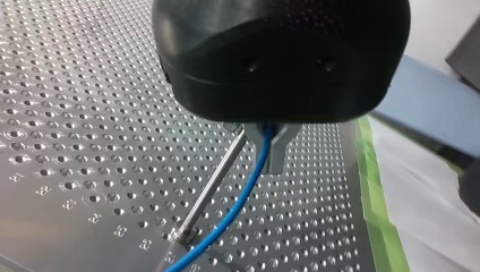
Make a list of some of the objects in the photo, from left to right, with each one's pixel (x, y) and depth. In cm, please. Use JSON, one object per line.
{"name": "metal rod", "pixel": [238, 144], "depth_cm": 22.2}
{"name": "green tape", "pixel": [388, 255], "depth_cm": 38.7}

